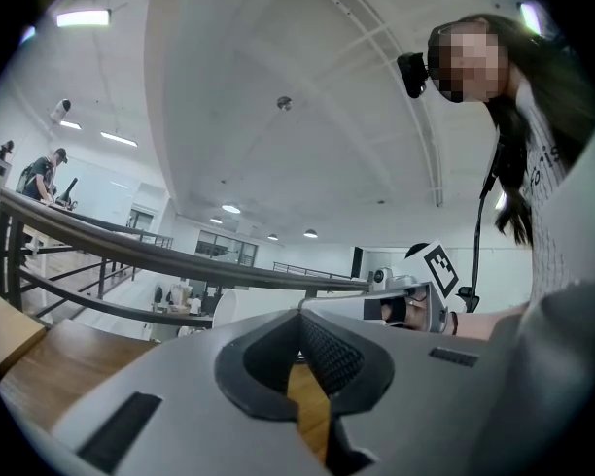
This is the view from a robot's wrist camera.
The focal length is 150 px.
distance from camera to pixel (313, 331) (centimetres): 8
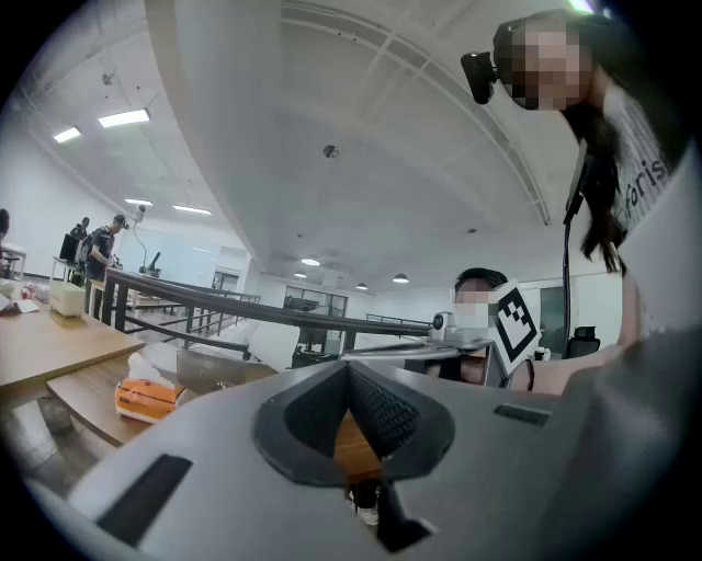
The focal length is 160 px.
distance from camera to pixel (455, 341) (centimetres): 14
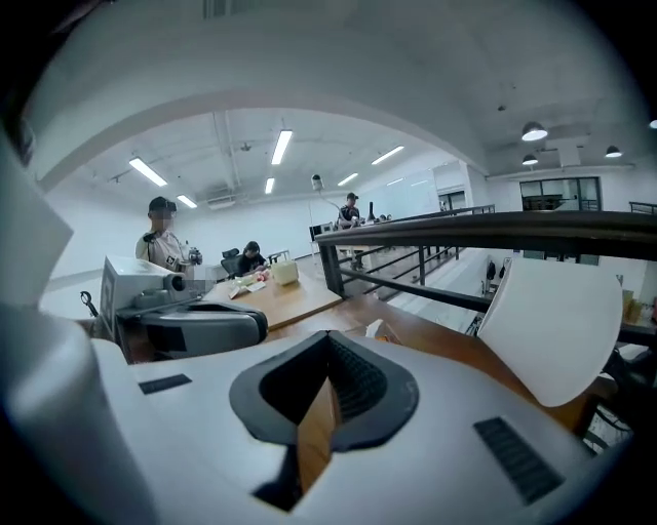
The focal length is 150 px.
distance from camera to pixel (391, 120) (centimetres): 139
